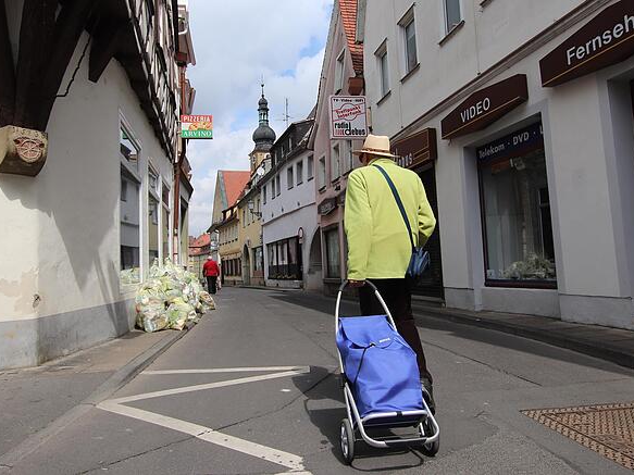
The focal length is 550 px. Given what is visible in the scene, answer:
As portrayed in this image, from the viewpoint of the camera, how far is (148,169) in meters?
12.8

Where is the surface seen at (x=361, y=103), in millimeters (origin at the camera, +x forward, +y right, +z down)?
(17254, 1388, -4185)

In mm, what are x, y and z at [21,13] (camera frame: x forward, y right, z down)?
(5891, -3222, -2440)

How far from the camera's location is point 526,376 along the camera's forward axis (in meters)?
5.40

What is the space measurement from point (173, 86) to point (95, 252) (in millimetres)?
10102

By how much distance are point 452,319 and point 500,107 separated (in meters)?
4.01

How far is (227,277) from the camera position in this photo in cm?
5854

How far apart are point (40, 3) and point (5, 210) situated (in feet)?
7.12

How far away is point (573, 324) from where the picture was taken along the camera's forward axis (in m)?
8.11

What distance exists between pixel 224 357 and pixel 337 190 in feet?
49.9

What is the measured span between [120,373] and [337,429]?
2.88m

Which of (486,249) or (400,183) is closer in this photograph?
(400,183)

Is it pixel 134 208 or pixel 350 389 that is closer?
pixel 350 389

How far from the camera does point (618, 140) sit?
7670 millimetres

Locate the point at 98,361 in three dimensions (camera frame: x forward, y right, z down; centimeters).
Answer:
(649, -261, 148)

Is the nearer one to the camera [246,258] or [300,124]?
[300,124]

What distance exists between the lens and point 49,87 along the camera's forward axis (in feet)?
19.3

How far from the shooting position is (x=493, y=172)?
11375 millimetres

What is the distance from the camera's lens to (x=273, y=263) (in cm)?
3774

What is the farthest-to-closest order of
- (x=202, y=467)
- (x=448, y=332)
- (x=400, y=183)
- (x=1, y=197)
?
(x=448, y=332) > (x=1, y=197) > (x=400, y=183) > (x=202, y=467)

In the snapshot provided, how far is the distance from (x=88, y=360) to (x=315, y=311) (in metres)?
8.34

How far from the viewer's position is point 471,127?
10.8 m

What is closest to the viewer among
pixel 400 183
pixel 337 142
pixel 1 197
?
pixel 400 183
